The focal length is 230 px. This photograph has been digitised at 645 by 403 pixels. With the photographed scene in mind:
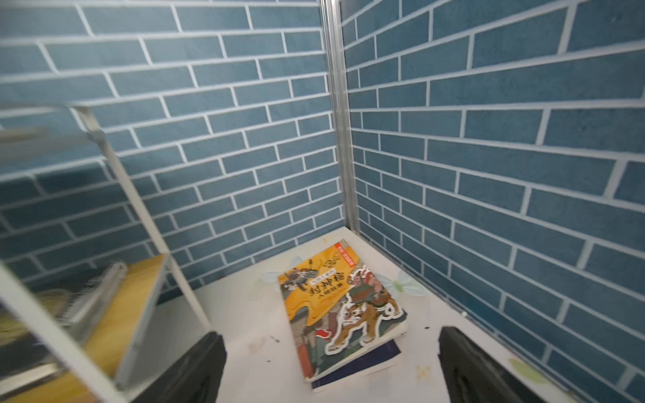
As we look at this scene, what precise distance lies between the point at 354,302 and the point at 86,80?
58.6cm

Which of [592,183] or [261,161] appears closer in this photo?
[592,183]

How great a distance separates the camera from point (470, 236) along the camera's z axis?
15.24 inches

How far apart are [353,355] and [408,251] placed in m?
0.288

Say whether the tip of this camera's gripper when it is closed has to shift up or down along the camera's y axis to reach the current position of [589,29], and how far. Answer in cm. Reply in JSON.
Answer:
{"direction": "up", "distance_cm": 20.4}

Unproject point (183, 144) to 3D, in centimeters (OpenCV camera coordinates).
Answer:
(-29.5, -12.5, 47.1)

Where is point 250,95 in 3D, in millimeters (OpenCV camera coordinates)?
(-166, -234, 502)

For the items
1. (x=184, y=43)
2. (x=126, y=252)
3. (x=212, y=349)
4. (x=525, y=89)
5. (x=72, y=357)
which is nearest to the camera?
(x=212, y=349)

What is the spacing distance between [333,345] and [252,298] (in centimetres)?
22.5

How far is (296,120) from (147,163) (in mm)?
331

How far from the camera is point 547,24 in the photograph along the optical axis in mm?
229

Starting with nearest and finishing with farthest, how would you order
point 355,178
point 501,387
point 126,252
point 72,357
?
point 501,387, point 72,357, point 126,252, point 355,178

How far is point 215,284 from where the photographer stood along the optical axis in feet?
1.842

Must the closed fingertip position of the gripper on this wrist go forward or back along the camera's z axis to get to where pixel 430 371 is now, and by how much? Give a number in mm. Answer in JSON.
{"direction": "forward", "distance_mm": 217}

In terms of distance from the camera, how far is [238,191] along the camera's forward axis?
1.810ft

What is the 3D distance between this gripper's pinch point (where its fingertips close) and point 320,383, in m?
0.283

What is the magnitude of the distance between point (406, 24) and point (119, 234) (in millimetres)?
656

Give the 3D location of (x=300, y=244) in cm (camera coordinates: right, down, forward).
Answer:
(-7.0, 9.7, 64.9)

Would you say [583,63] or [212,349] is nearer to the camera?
[212,349]

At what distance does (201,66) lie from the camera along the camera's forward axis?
0.443m

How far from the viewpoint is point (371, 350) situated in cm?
33.9

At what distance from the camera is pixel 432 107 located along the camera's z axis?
14.85 inches

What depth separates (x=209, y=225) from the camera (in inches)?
21.43

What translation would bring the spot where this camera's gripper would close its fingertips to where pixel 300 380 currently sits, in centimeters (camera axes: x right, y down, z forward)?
(-3.7, 18.2, 23.3)

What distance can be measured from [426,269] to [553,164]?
1.009 ft

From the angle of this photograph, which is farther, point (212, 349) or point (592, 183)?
point (592, 183)

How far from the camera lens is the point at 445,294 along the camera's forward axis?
1.574 feet
